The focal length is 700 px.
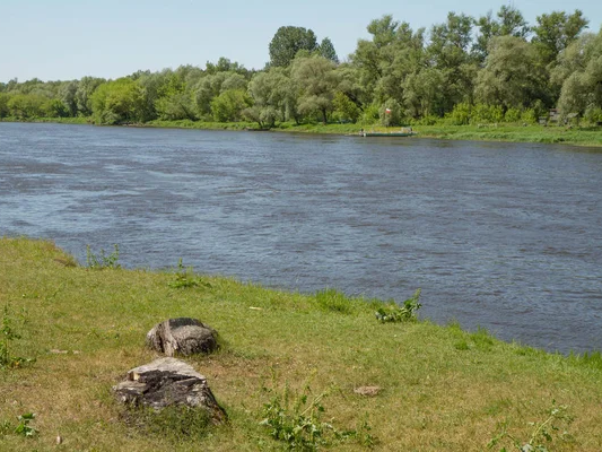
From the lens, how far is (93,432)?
8.49 meters

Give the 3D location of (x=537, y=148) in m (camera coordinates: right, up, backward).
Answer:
(23.27, 7.63, -69.71)

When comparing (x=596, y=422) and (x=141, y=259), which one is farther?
(x=141, y=259)

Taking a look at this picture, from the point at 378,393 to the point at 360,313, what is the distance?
5.49 m

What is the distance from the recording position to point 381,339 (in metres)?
13.5

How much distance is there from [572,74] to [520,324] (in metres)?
65.4

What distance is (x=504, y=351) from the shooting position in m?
13.5

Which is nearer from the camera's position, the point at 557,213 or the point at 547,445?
the point at 547,445

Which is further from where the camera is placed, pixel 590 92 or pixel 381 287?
pixel 590 92

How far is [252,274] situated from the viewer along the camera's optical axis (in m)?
20.9

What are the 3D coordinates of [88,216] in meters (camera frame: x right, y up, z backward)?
(-9.14, 0.41, -30.26)

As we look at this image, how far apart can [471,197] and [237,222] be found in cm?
1462

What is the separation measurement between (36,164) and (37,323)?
42.7m

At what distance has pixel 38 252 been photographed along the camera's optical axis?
20.4 m

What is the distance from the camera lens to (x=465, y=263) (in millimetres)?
22673

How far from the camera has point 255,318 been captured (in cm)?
1458

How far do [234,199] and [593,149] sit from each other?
43.7m

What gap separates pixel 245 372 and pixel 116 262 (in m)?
11.4

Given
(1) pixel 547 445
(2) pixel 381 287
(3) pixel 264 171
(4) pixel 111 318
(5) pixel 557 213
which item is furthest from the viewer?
(3) pixel 264 171

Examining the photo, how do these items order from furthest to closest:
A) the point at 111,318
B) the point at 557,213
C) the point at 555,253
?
1. the point at 557,213
2. the point at 555,253
3. the point at 111,318

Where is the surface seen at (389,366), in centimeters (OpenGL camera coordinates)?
(147, -235, -1179)

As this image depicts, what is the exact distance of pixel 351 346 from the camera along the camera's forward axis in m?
12.9

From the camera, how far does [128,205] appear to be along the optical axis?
1325 inches
